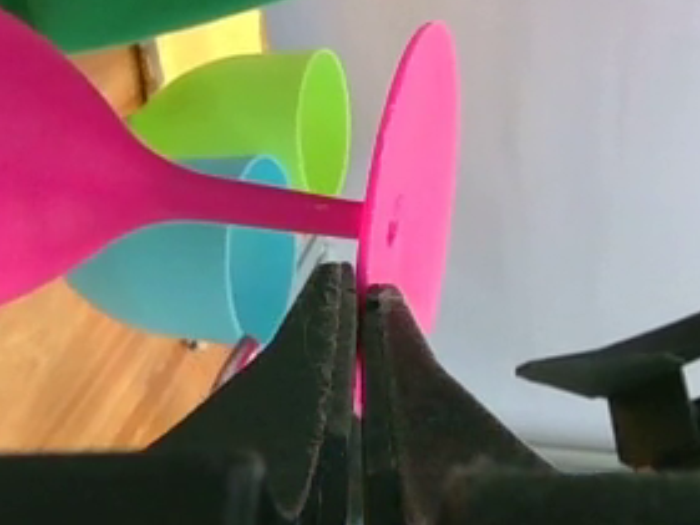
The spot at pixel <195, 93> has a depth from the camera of 48.7 cm.
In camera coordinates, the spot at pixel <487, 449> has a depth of 8.3 cm.
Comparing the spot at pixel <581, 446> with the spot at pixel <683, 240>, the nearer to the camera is the spot at pixel <683, 240>.
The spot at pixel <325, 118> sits 53.8 cm from the camera.
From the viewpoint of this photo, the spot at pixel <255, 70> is 47.9 cm away.
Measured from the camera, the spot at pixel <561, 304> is 98.1 cm away.
